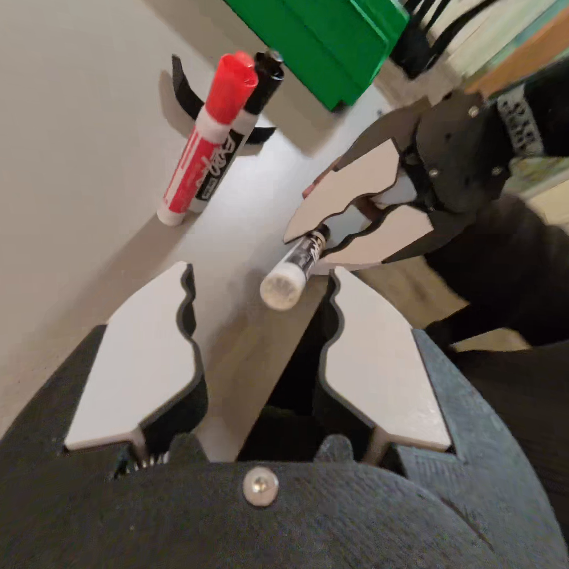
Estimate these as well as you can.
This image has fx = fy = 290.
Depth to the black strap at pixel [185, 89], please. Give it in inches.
Around 10.0 in
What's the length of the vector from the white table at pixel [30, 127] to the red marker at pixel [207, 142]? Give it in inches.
Around 5.1 in
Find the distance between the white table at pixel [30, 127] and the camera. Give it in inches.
Around 7.1 in
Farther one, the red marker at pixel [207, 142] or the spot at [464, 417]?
The red marker at pixel [207, 142]
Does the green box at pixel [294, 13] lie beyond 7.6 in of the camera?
Yes
